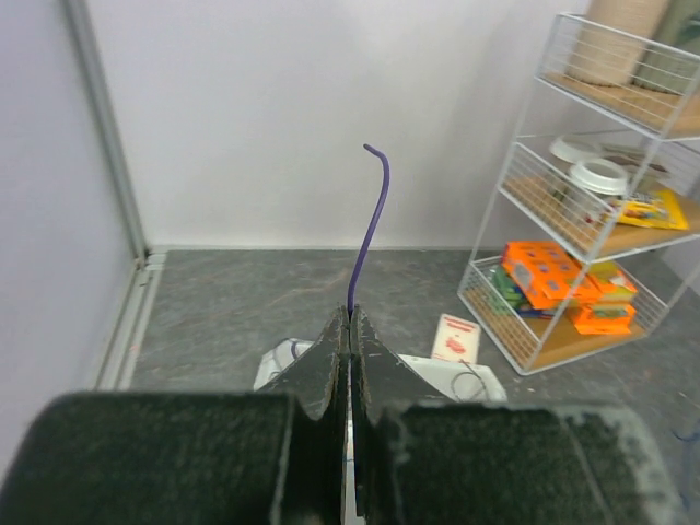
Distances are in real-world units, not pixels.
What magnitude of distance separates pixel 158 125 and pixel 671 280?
108.9 cm

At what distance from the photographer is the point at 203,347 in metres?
0.67

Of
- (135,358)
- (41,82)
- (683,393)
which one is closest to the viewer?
(41,82)

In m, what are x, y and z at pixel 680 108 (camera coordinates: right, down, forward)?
(0.315, -0.151, 0.413)

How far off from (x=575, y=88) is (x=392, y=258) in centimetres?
45.7

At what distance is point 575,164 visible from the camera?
22.38 inches

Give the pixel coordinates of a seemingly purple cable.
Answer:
[374,219]

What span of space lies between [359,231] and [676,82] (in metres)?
0.56

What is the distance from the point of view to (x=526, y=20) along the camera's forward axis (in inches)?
26.86

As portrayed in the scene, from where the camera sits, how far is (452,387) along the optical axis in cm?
60.7

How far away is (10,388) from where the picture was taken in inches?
17.91

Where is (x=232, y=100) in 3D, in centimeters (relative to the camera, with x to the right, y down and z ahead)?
(-20.3, -26.7, 69.6)

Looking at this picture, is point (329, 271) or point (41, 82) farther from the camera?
point (329, 271)

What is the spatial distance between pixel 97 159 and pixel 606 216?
75.8 cm

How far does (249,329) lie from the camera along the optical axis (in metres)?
0.70

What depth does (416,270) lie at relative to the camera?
863mm

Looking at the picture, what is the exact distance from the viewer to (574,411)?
3.3cm

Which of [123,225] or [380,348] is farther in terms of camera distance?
[123,225]
